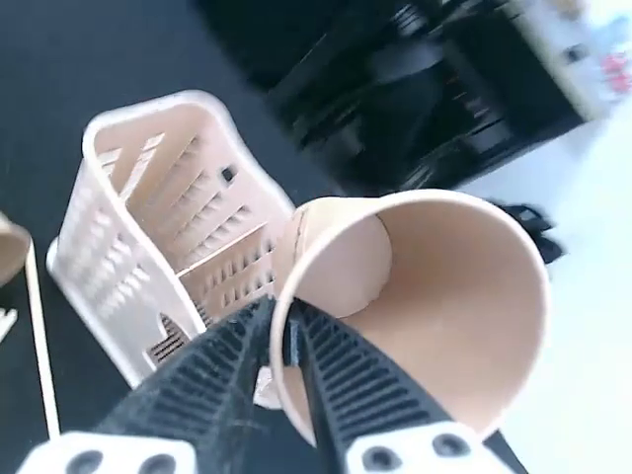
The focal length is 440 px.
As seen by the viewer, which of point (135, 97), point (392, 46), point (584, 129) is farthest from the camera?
point (584, 129)

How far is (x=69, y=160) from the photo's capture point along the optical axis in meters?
0.325

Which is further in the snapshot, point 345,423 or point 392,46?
point 392,46

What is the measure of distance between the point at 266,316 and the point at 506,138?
138.0 centimetres

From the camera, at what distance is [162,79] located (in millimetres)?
396

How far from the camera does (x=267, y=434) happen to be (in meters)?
0.343

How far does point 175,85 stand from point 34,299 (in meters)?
0.218

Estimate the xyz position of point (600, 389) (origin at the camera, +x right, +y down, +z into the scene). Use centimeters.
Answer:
(54.1, 30.0, 88.1)

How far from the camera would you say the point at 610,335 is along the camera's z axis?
919 millimetres

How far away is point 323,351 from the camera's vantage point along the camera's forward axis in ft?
0.353

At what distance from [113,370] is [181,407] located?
0.802 ft

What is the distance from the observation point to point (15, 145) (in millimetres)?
307

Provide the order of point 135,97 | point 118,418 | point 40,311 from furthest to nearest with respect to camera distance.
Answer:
point 135,97, point 40,311, point 118,418

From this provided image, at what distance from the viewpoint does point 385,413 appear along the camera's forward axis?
3.51 inches

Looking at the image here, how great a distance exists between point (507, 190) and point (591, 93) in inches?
12.90

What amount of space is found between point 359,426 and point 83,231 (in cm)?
21.0

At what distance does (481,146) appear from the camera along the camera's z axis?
1.399 meters

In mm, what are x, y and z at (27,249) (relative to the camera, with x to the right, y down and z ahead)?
(-184, 7, 274)

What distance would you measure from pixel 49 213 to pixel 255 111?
0.702ft

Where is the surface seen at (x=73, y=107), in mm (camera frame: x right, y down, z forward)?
(-193, -99, 341)

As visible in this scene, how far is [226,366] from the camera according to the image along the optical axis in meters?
0.099

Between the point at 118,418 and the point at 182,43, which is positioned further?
the point at 182,43

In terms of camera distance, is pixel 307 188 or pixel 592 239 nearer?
pixel 307 188
